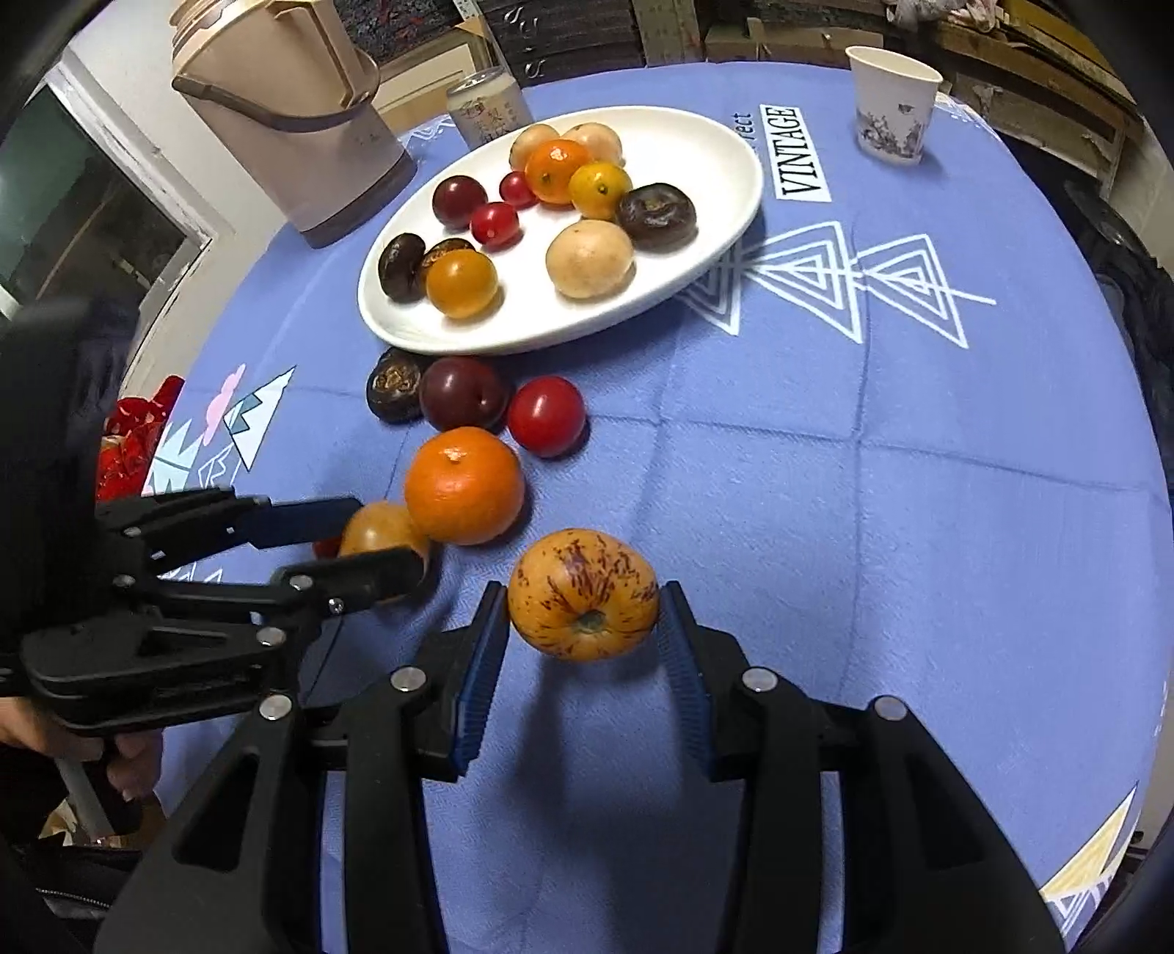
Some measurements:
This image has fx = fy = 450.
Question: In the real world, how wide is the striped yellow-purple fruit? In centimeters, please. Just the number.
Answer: 3.9

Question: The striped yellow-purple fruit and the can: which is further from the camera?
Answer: can

